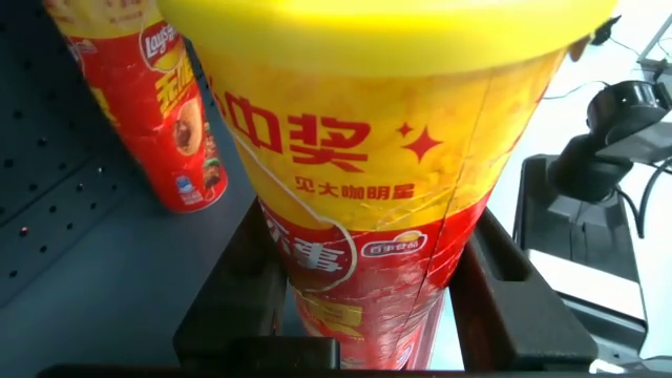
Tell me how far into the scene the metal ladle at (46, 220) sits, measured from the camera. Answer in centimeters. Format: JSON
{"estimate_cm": null}
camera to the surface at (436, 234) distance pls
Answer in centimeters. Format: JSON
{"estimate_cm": 6.9}
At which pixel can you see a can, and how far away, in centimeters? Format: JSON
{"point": [172, 105], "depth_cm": 24.5}
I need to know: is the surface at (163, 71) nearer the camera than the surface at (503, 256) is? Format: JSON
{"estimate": false}
